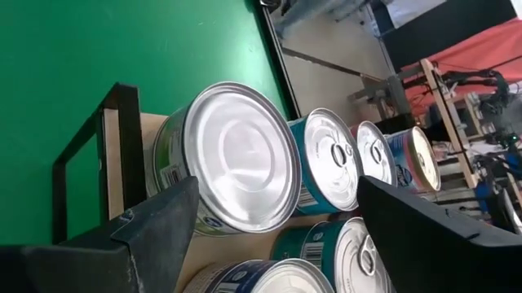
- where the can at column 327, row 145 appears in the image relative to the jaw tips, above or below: above
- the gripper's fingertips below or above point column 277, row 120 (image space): below
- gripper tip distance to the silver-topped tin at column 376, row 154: 8.4 inches
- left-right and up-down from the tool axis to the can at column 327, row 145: 1.7 inches to the right and 0.8 inches down
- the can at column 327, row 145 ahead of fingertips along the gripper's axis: 4.4 inches
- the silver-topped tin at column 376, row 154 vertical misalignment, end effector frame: 2.1 inches down
